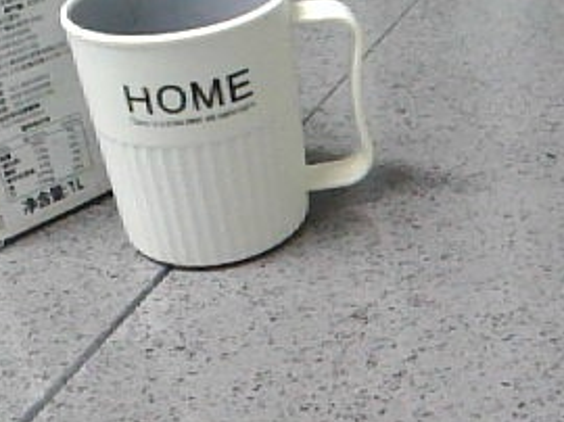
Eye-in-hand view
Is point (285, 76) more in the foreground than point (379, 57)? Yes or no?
yes
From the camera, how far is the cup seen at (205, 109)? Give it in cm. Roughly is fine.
The depth is 36 centimetres.
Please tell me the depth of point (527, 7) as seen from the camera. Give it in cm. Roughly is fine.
Looks like 59 centimetres.
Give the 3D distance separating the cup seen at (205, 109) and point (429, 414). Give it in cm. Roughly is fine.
It's about 13 centimetres.
